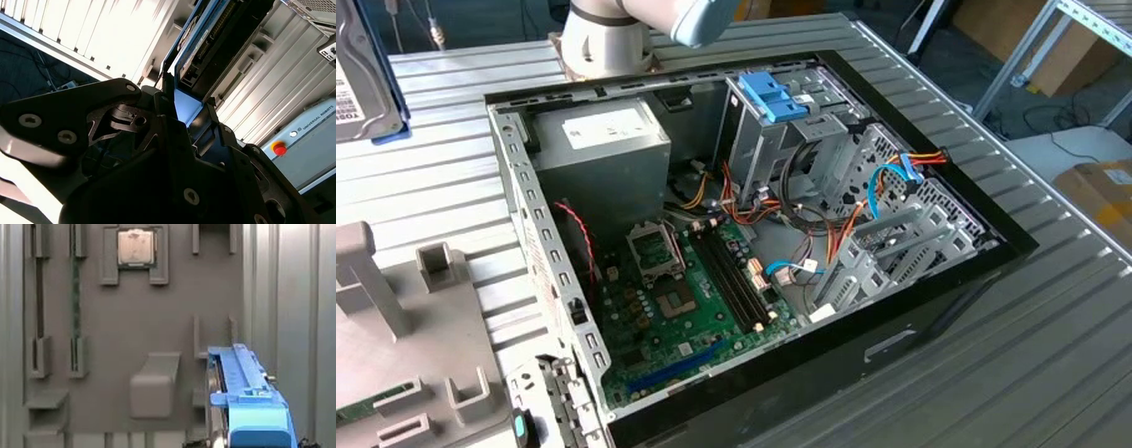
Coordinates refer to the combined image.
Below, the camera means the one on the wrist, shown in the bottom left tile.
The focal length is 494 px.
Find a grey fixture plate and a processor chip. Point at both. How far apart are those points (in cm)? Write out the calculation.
Grey fixture plate: at (138, 347), depth ≈ 46.7 cm
Processor chip: at (134, 248), depth ≈ 45.1 cm
Difference in the image plane ≈ 9.3 cm
Depth difference = 46.7 - 45.1 = 1.6 cm
Total distance = √(difference in the image plane² + depth difference²) = √(9.3² + 1.6²) = 9.4 cm
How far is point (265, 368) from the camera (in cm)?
47.8
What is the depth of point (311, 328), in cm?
47.7
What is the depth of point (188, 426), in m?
0.47
